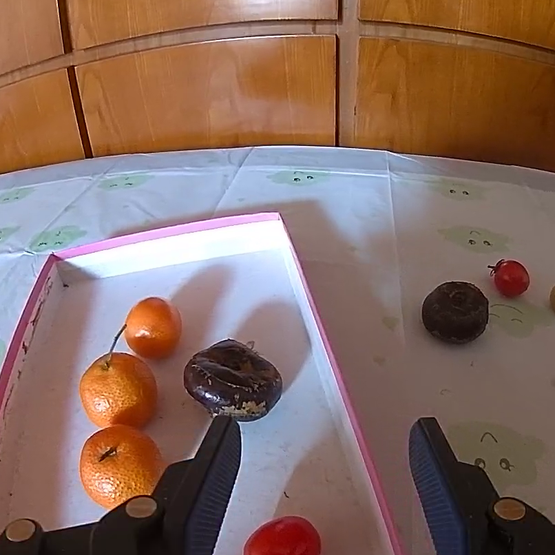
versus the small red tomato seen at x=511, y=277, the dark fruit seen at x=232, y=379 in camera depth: closer
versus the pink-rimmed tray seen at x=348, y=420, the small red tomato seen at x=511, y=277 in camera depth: farther
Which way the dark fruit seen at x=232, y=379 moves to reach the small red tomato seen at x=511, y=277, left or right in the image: right.
